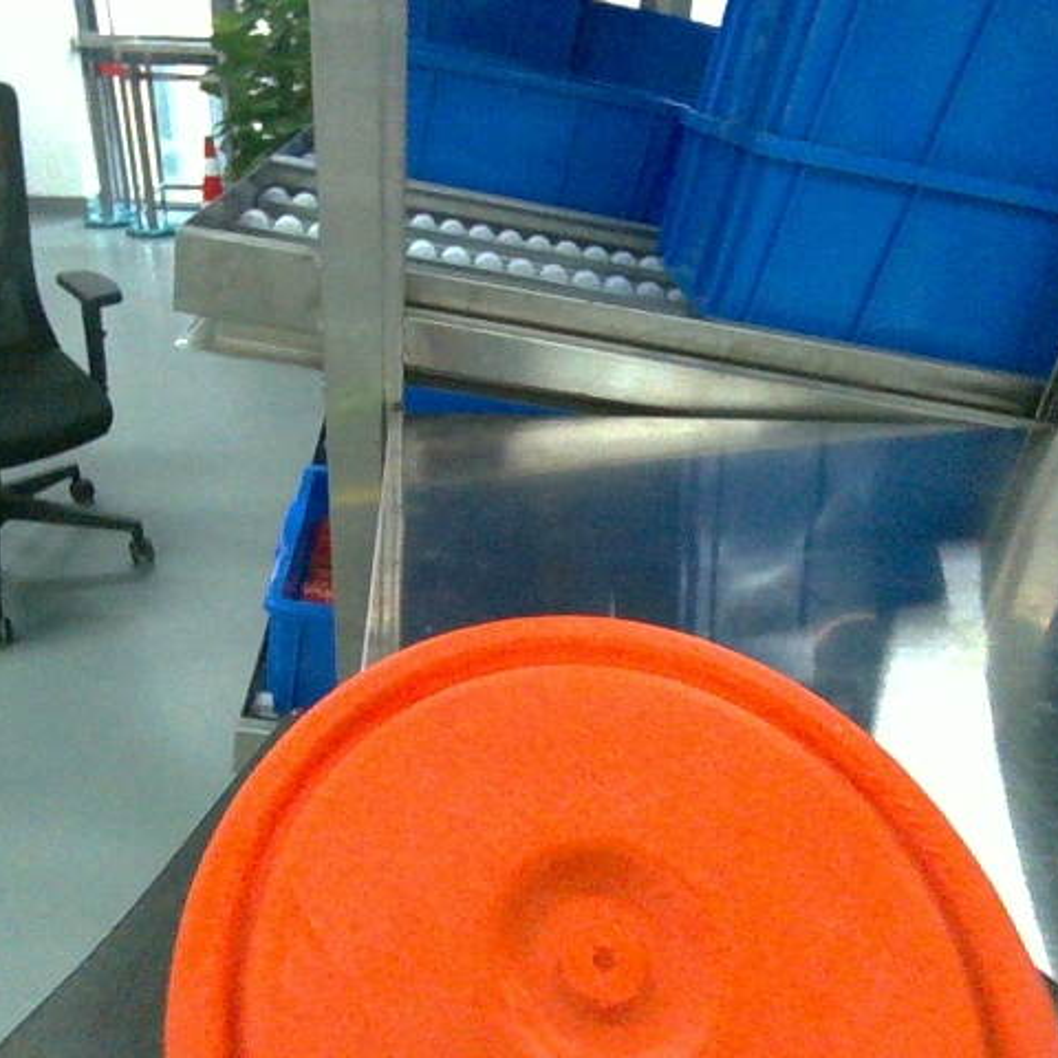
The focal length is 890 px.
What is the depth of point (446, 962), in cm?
6.8
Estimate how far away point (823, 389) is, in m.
0.762
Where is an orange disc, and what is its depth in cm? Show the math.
Position in the image: (552, 836)
Endpoints: (214, 837), (957, 837)
Size in pixels = 957 - 214 = 743 px
Physical size ≈ 5.7 cm
Depth = focal length * physical size / size in pixels = 890 * 5.7 / 743 = 6.8 cm
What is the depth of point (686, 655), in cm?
7.1
